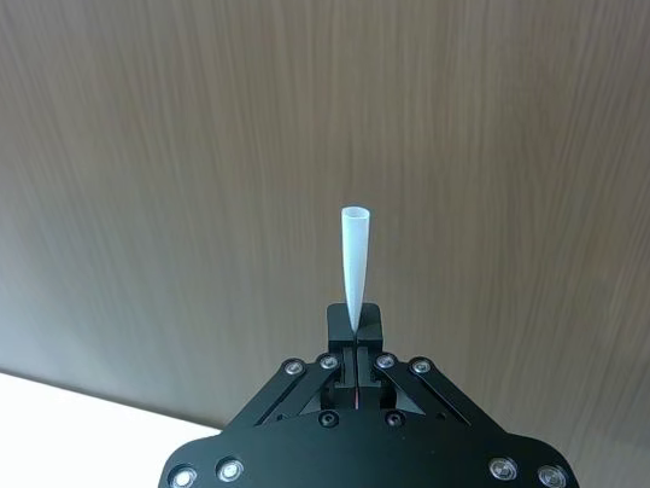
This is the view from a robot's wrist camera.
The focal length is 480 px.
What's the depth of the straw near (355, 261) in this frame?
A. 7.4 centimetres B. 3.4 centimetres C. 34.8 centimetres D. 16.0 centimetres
D

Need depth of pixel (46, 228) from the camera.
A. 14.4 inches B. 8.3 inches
A

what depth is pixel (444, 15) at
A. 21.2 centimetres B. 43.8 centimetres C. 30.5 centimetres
A

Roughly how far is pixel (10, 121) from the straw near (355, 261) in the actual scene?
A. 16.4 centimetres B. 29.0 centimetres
B

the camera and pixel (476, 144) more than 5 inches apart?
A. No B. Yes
B

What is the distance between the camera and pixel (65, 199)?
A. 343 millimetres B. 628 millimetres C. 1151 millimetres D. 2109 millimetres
A

